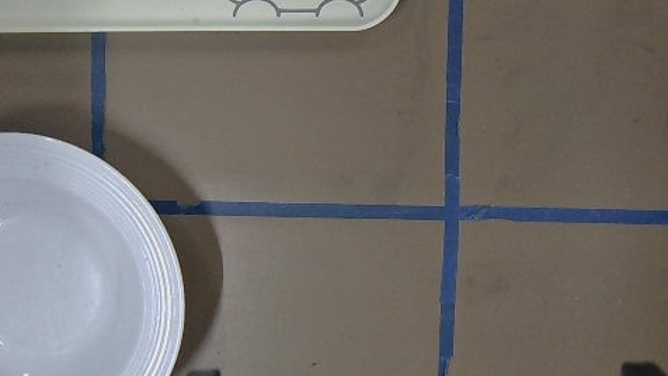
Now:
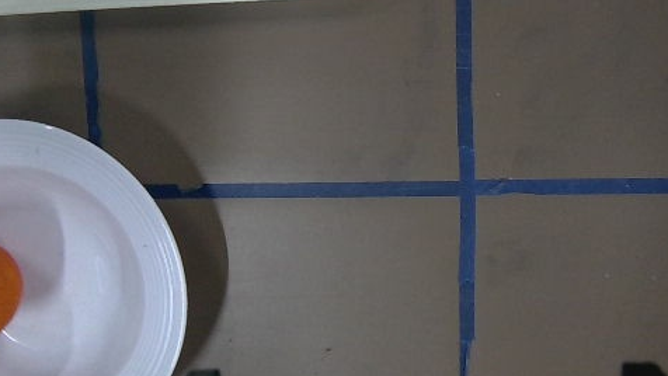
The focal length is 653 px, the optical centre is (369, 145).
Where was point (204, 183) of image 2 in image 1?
[202, 200]
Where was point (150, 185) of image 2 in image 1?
[152, 201]
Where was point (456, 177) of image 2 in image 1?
[442, 202]
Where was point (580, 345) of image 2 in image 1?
[551, 363]
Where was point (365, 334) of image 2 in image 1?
[351, 349]
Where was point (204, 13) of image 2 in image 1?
[212, 40]
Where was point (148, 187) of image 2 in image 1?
[151, 202]
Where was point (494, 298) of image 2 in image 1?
[474, 317]
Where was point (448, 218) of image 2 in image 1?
[432, 240]
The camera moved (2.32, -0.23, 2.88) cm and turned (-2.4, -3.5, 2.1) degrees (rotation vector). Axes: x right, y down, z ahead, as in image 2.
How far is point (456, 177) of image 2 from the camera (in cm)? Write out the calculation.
Match in image 1: (442, 202)
Lens distortion: small
Corrected for the turn = (442, 202) rotated by (2.4, 3.5, -2.1) degrees = (484, 171)
Shift in x = 484 − 456 = 28 px
Pixels from centre = 484 − 369 = 115 px
Depth = (focal length × move right − pixels from centre × move ahead) ÷ shift = (653 × 2.32 − 115 × 2.88) ÷ 28 = (1514.96 − 331.2) ÷ 28 = 1183.76 ÷ 28 = 42.3 cm
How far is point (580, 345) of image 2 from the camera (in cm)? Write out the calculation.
Match in image 1: (551, 363)
Lens distortion: small
Corrected for the turn = (551, 363) rotated by (2.4, 3.5, -2.1) degrees = (600, 329)
Shift in x = 600 − 580 = 20 px
Pixels from centre = 600 − 369 = 231 px
Depth = (focal length × move right − pixels from centre × move ahead) ÷ shift = (653 × 2.32 − 231 × 2.88) ÷ 20 = (1514.96 − 665.28) ÷ 20 = 849.68 ÷ 20 = 42.5 cm
